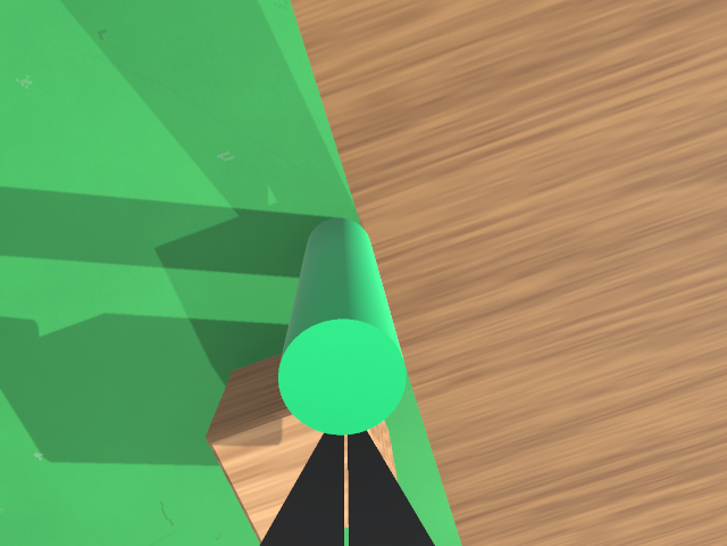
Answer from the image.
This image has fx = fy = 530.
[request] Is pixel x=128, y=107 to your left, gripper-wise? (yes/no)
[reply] Yes.
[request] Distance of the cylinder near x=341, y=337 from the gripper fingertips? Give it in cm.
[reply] ~5.6cm.
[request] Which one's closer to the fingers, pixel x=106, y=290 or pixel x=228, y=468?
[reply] Pixel x=228, y=468.
